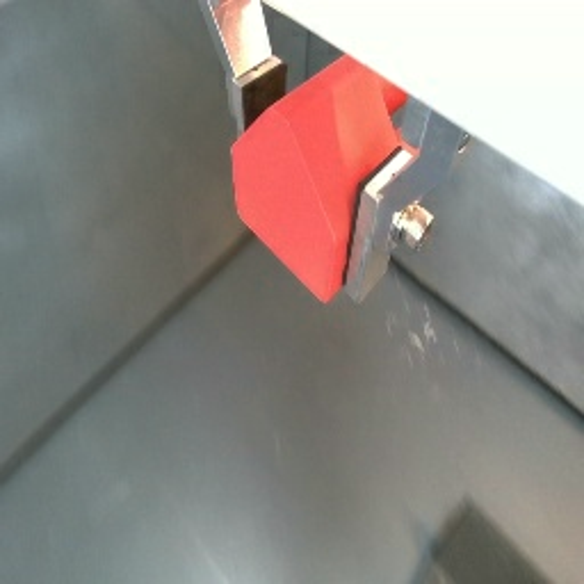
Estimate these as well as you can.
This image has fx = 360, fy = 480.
Prompt: Which is farther away in this picture, the spot at pixel (402,30) or the spot at pixel (498,345)?
Response: The spot at pixel (498,345), I'd say.

Prompt: the depth at the spot at pixel (76,242)?
Response: Around 27.7 cm.

Prompt: Find the distance between the spot at pixel (53,441) and the camera.
Response: Roughly 27.4 cm from the viewpoint.

Prompt: Estimate depth: the spot at pixel (55,26).
Response: Maybe 26.4 cm.

Prompt: Please report the distance between the lens and the spot at pixel (195,436).
Response: Roughly 27.7 cm from the viewpoint.

Prompt: Report the point-to-point distance between the spot at pixel (55,26) and the spot at pixel (53,441).
Response: Roughly 23.6 cm.

